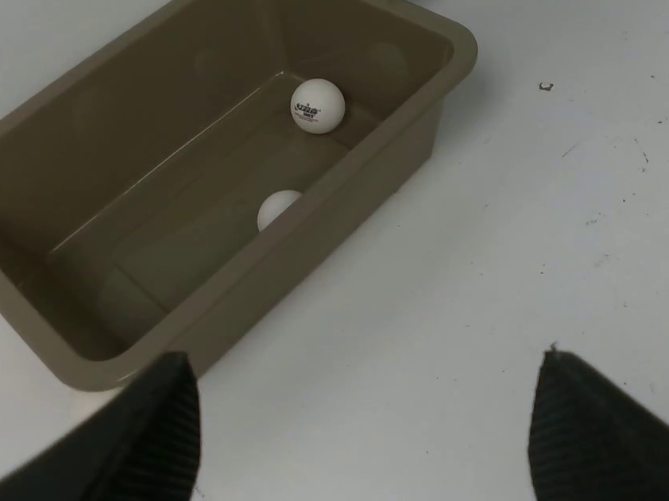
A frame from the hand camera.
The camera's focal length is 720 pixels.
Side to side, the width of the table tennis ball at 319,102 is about 4 centimeters.
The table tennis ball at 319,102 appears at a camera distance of 51 centimeters.
